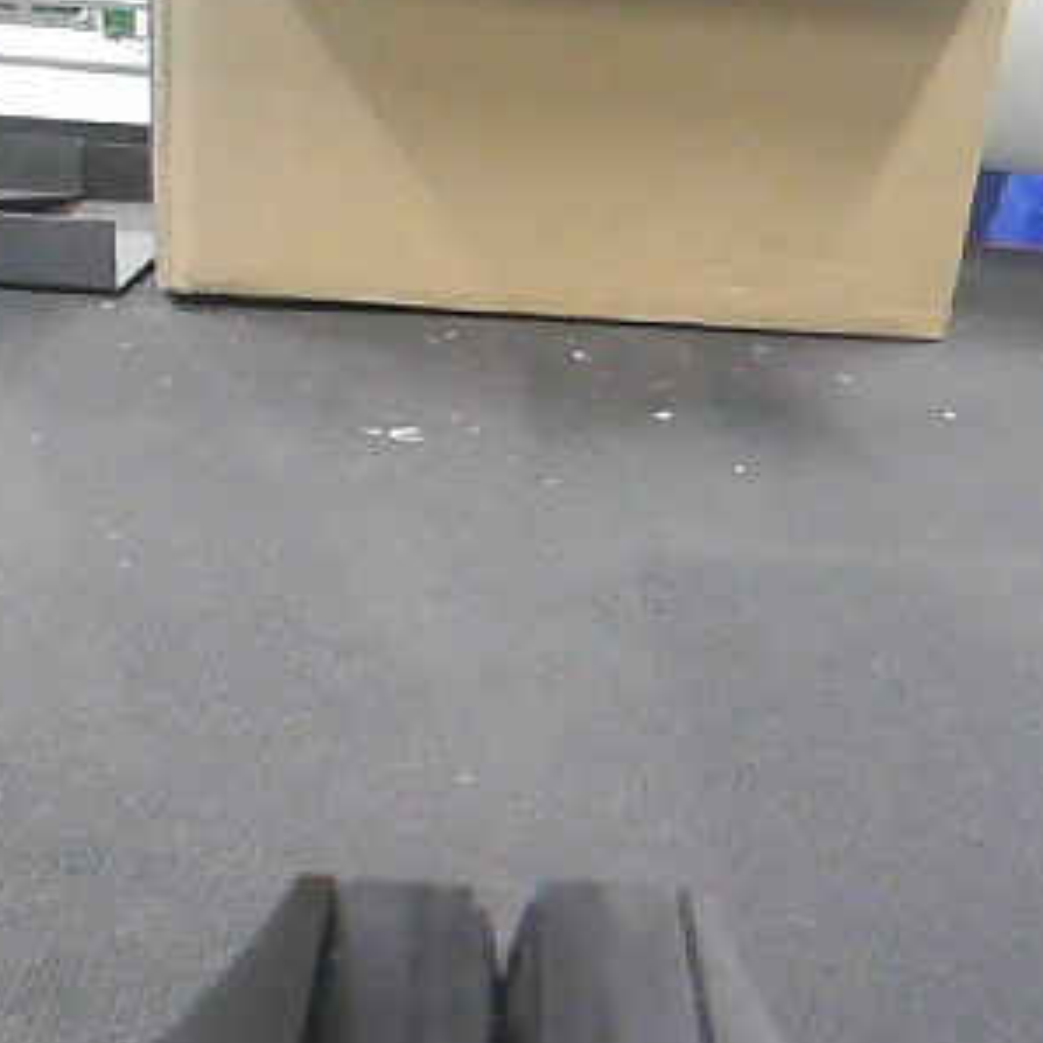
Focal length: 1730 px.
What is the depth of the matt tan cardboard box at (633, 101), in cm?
91.6
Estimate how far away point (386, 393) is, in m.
0.79
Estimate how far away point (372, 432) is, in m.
0.73
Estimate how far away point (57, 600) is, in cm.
53.8
